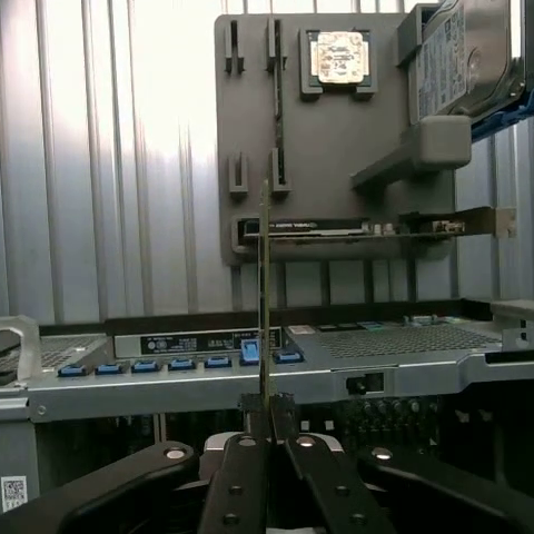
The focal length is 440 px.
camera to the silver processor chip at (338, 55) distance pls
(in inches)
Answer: Approx. 15 inches
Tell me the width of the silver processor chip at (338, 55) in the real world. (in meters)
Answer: Approx. 0.05 meters
